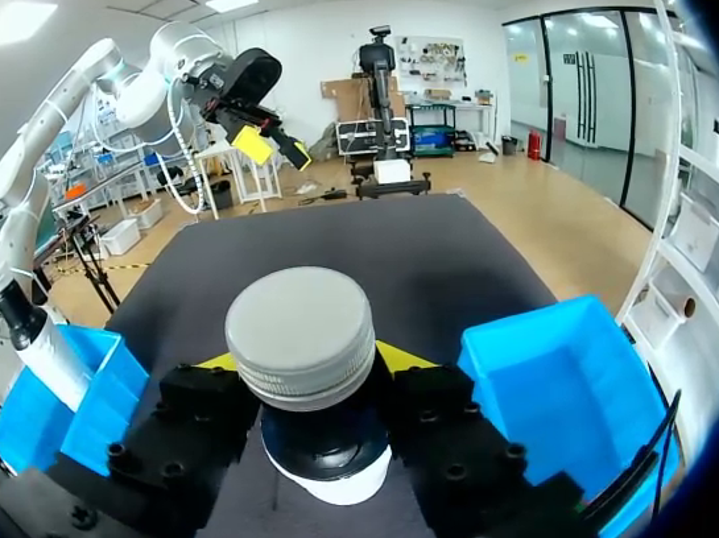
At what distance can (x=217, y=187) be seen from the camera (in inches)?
98.37

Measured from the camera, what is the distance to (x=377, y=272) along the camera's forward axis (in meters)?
0.406

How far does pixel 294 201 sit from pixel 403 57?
9.289 ft

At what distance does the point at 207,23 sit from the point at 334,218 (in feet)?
14.453

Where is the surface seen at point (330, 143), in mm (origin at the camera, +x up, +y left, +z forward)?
(1798, 389, 3692)

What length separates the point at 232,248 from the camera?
1.587 feet

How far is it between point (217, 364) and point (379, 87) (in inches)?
95.85

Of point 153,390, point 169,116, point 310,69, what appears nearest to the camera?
point 153,390

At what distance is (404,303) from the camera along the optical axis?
1.148ft

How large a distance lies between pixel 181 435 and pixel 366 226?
484 millimetres

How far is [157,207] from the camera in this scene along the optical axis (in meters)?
2.561

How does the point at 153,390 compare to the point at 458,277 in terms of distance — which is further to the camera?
the point at 458,277

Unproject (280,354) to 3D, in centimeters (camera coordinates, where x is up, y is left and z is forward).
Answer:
(-2.1, 1.9, 6.5)

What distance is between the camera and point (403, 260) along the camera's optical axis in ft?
1.393

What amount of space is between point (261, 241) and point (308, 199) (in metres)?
2.269

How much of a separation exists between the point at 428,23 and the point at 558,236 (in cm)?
360.1

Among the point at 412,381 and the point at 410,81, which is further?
the point at 410,81

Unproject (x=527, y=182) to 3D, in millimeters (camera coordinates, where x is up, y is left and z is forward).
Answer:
(917, -1920, 2633)

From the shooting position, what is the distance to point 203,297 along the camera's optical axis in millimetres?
373

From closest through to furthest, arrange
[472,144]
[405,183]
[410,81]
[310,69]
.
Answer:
[405,183] < [310,69] < [410,81] < [472,144]

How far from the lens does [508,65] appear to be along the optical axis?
324.8 centimetres

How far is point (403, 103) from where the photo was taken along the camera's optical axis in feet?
9.838

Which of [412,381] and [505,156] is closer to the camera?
[412,381]
